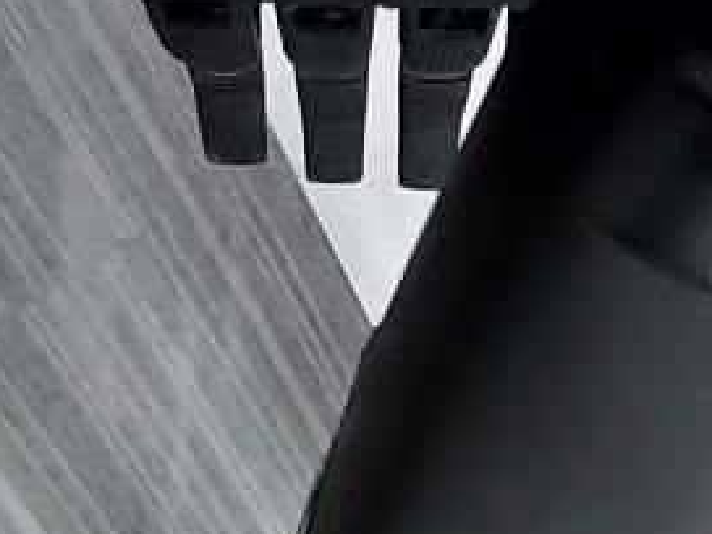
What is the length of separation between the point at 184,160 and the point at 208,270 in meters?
0.09

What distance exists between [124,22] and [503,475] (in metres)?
0.63

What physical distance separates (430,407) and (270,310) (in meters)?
0.65

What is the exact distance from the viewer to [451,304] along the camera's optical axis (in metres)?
0.05

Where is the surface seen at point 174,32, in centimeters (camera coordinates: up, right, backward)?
(3.9, -3.0, -12.9)

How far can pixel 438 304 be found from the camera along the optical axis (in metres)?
0.05

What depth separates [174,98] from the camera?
2.100 feet

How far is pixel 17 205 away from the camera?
0.58m

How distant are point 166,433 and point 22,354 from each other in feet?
0.43

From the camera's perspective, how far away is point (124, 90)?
618 mm

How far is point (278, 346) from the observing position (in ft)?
2.30

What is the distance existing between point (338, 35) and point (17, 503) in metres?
0.57

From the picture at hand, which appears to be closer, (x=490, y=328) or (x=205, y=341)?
(x=490, y=328)

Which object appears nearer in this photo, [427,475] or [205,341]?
[427,475]

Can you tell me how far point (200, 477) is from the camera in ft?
2.20

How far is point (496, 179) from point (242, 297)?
64.3cm

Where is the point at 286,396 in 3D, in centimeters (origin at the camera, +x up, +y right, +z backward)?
(-11.5, -6.1, -70.8)

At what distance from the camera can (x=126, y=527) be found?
0.64 m

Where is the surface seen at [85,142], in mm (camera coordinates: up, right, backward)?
(96, -207, -606)

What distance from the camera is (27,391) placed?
59.6 cm
